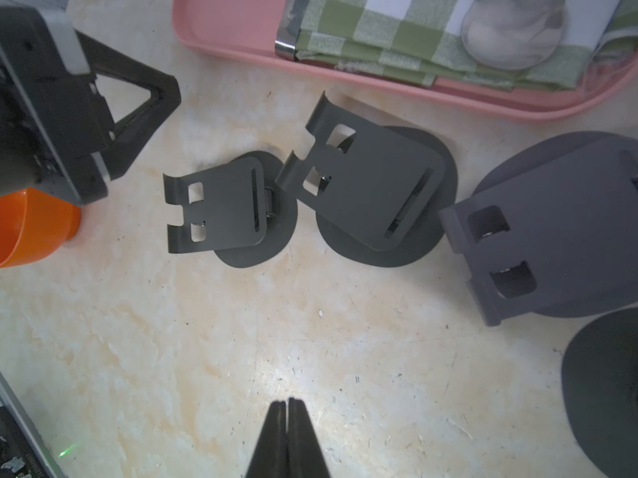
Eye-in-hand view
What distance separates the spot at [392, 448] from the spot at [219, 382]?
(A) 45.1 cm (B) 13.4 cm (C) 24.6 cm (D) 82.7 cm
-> B
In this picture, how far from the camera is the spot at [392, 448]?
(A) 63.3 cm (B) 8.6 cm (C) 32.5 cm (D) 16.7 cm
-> D
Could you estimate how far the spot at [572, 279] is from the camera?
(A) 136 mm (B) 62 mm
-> A
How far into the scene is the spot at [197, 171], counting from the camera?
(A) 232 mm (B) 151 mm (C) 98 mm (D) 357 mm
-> A
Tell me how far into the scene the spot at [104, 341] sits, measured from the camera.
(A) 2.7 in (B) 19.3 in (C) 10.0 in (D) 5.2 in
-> C
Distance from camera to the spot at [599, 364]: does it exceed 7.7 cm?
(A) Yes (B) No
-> A
